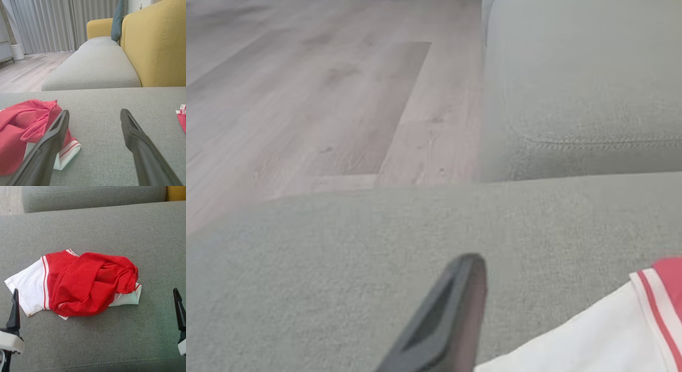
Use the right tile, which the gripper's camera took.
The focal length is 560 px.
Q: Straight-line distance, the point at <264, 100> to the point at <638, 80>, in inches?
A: 57.1 inches
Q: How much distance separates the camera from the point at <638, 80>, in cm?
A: The depth is 68.2 centimeters.
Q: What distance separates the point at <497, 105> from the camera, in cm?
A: About 75.7 centimeters from the camera.
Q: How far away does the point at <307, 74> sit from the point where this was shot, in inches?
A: Depth: 83.5 inches.
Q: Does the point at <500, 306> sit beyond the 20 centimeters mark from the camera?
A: Yes.
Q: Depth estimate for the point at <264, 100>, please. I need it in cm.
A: I'd estimate 191.8 centimeters.
